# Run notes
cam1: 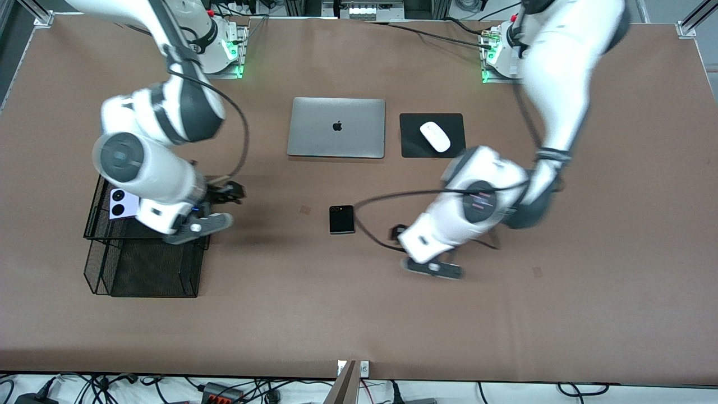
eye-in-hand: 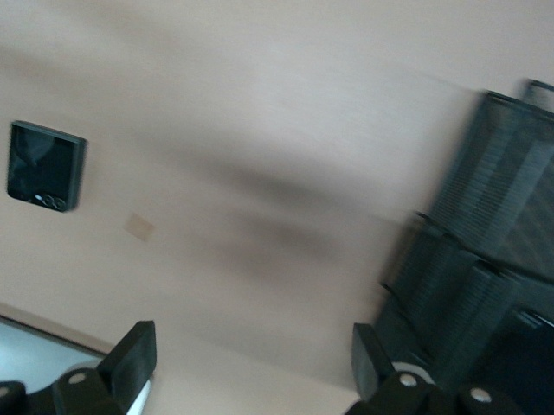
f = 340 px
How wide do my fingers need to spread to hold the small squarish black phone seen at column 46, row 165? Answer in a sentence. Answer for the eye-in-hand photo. The small squarish black phone seen at column 46, row 165 measures 77 mm across.
